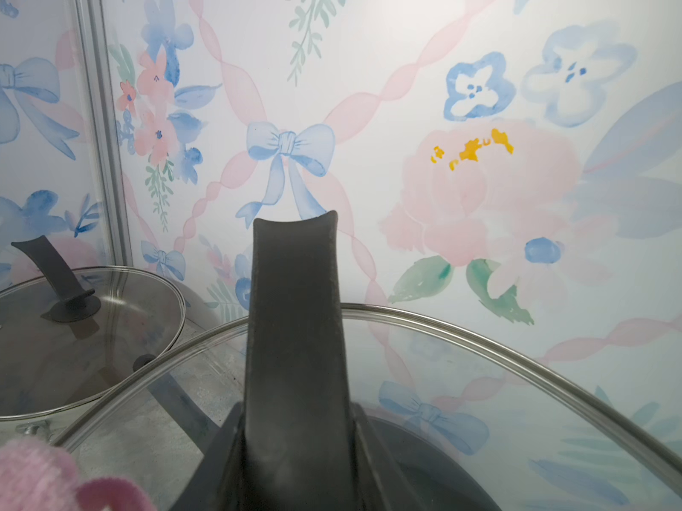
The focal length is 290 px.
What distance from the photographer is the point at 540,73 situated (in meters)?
0.29

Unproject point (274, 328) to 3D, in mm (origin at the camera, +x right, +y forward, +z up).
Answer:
(-23, 94, -23)

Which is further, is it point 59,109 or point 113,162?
point 113,162

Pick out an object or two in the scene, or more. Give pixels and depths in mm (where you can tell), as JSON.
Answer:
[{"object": "cloth", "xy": [22, 478]}, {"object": "long black handle", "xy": [292, 332], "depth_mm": 94}]

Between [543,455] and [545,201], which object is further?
[543,455]

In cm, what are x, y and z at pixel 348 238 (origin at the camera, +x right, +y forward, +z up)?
(0.7, 41.0, 2.2)

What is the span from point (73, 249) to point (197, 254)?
0.27 meters

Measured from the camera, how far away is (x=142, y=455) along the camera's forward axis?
0.34 metres

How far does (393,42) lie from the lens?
1.067 feet

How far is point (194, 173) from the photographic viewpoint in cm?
48.1

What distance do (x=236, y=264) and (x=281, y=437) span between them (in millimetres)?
461

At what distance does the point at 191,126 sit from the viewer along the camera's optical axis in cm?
45.4

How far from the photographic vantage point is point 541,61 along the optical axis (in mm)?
291

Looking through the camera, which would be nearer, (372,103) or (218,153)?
(372,103)

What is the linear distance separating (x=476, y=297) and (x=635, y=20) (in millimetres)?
258

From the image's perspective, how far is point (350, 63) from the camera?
346 millimetres

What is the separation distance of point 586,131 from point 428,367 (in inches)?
11.84

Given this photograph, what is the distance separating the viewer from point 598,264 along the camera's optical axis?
1.052 ft
